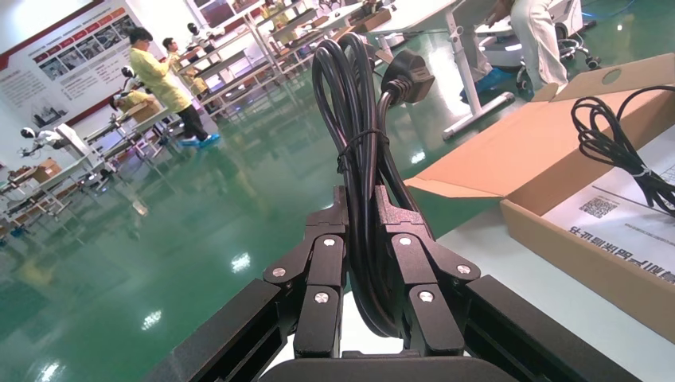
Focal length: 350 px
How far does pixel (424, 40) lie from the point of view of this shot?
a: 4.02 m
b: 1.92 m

a: 4.02 m

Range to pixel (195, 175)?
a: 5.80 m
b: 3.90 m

b: 3.90 m

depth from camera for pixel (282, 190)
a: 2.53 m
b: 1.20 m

a: 2.53 m

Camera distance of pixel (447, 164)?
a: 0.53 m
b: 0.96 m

a: 0.53 m

